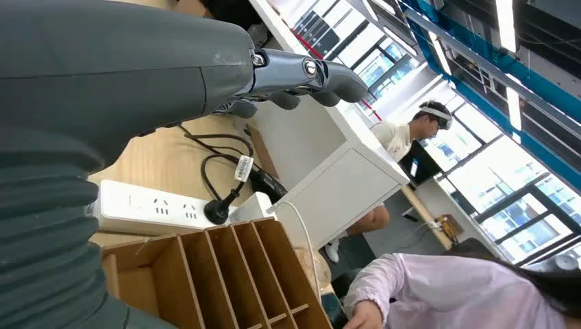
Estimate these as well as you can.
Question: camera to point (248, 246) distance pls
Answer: 31.3cm

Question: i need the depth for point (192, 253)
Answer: 28.7cm

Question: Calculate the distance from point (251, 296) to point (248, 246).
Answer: 5.8cm

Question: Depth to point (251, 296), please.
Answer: 26.7cm

